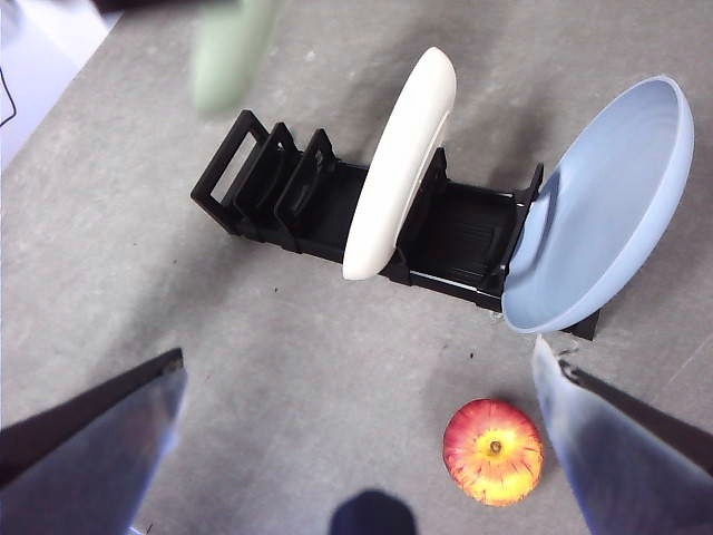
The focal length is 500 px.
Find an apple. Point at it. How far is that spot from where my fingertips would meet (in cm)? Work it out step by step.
Where the fingertips would meet: pixel (364, 362), depth ≈ 13.4 cm
Apple: pixel (494, 457), depth ≈ 34.2 cm
Ahead = object depth - fingertip depth = 34.2 - 13.4 = 20.8 cm
Right of the fingertips ≈ 8.7 cm
Down from the fingertips ≈ 10.4 cm
Straight-line distance = √(ahead² + right² + down²) = √(20.8² + 8.7² + 10.4²) = 24.8 cm
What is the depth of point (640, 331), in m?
0.407
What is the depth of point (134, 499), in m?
0.105
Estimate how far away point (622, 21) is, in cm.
55.3
